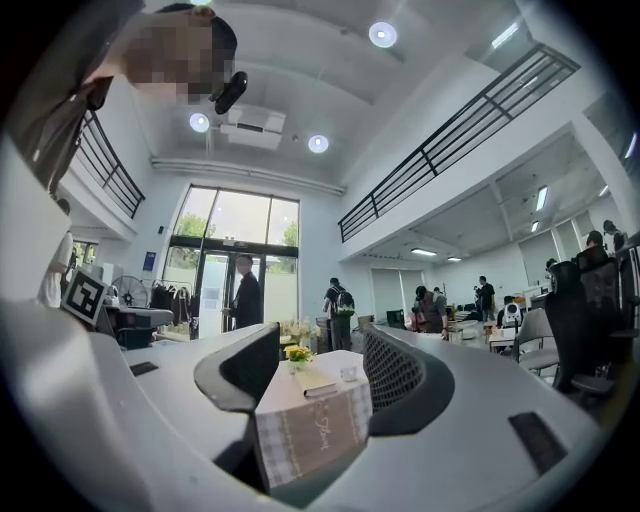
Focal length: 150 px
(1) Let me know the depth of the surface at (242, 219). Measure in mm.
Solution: 3891 millimeters.
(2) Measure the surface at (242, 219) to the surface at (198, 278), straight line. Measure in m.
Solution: 1.920 meters.
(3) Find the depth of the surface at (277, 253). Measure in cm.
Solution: 391.0 centimeters.
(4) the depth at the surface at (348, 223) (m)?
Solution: 4.331 meters.
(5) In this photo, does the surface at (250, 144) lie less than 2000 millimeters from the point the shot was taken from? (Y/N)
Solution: N.
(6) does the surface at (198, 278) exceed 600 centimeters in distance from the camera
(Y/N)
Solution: N.
